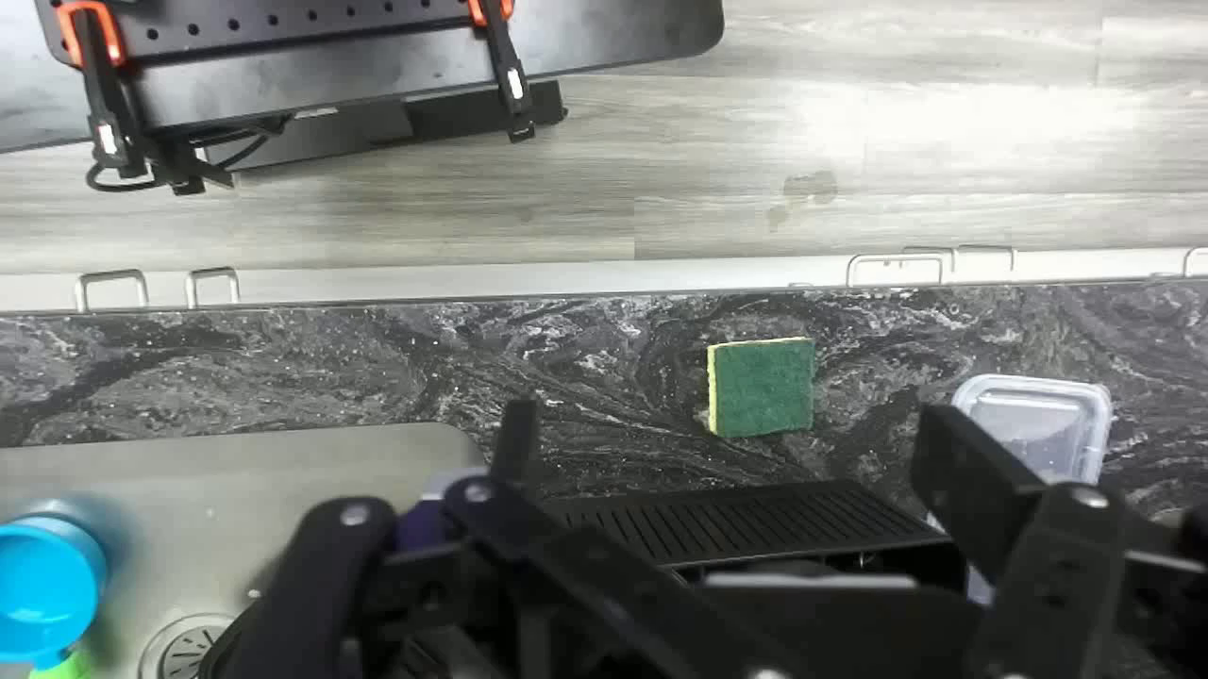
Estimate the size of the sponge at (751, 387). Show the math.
Real span ≈ 8.6 cm
Edge pixels: (707, 387), (813, 387)
Span in pixels = 813 − 707 = 106 px
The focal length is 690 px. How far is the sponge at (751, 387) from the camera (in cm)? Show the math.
Distance from the camera = focal length × real span / span in pixels = 690 × 8.6 / 106 = 56.0 cm
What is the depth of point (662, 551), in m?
0.39
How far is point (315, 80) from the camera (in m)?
0.48
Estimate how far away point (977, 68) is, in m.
1.56
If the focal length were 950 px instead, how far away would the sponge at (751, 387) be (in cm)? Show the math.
Distance from the camera = focal length × real span / span in pixels = 950 × 8.6 / 106 = 77.1 cm
